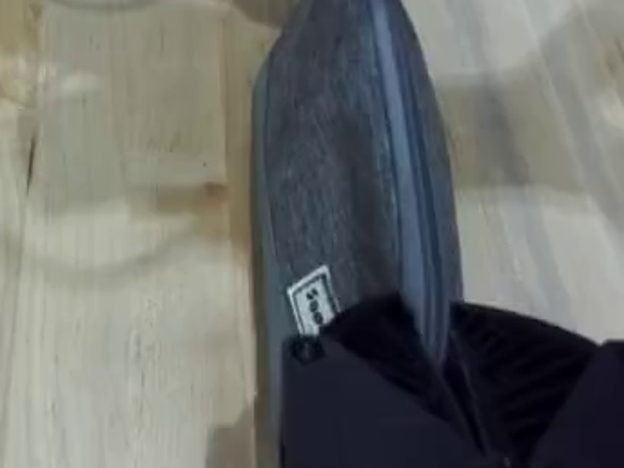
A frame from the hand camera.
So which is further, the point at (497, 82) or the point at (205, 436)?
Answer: The point at (497, 82)
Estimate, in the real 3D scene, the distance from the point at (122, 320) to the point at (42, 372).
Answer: ~38 millimetres
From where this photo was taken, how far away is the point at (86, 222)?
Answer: ~291 millimetres
